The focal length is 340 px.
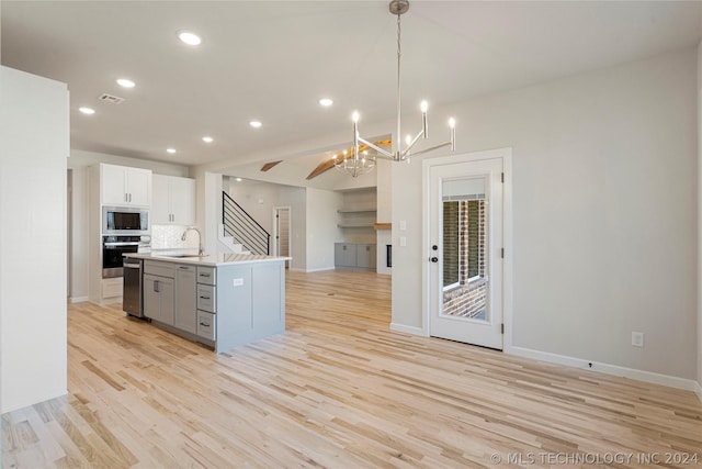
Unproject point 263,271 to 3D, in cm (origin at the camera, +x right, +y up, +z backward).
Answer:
(-99, -42, -385)

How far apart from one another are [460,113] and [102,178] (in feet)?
18.5

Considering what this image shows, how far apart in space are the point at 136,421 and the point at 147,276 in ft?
8.53

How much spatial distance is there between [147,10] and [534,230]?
3.59 metres

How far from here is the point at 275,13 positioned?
2.25 m

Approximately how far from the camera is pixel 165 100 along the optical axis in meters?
3.76

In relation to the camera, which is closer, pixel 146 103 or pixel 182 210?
pixel 146 103

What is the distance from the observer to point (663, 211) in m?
2.73

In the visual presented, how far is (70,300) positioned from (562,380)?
7201mm

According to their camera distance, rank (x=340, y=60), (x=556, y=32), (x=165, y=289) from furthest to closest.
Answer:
(x=165, y=289), (x=340, y=60), (x=556, y=32)

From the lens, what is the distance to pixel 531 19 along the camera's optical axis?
2.29 m

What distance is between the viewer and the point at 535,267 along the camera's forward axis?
3.31 m

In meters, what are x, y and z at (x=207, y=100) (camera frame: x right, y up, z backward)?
(-1.59, 1.49, -3.78)

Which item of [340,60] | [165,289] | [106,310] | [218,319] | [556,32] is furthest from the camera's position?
[106,310]

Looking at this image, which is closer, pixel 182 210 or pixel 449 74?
pixel 449 74

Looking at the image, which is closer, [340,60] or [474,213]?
[340,60]

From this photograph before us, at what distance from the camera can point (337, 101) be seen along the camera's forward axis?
3777 mm

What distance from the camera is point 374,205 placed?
11.3 m

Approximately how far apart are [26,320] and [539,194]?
4.30 meters

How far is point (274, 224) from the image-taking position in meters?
11.5

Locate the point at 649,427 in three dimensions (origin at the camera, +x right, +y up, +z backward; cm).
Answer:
(189, -122, -215)

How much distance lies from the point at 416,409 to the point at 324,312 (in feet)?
9.65

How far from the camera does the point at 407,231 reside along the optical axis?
415cm
